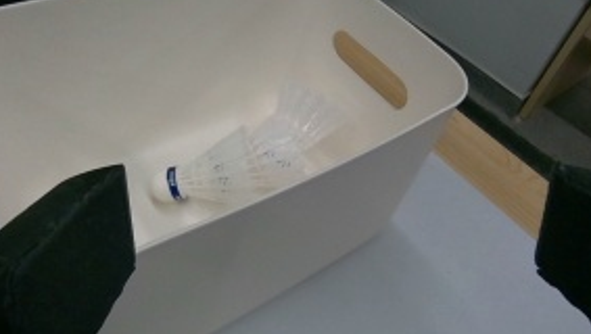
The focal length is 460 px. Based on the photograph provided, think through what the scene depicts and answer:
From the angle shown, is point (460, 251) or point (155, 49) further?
point (460, 251)

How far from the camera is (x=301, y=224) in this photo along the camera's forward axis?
232mm

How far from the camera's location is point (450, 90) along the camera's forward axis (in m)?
0.27

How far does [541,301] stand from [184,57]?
325 mm

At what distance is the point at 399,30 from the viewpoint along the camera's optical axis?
29.5cm

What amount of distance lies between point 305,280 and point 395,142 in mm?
143

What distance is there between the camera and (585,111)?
5.009ft

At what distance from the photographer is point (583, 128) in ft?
4.82

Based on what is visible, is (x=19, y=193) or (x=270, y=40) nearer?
(x=19, y=193)

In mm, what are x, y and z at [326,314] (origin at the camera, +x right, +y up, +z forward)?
(21, -100, 312)

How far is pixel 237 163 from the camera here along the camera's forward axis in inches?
12.95

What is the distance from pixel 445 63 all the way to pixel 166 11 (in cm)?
18.8

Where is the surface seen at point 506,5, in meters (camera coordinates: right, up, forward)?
(0.619, 0.476, 1.313)

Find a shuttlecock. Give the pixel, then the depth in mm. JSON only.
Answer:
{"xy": [241, 157], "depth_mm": 330}

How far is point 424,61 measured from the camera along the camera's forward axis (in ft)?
0.94

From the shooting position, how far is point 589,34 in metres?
1.21

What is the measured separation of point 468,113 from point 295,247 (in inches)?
52.39
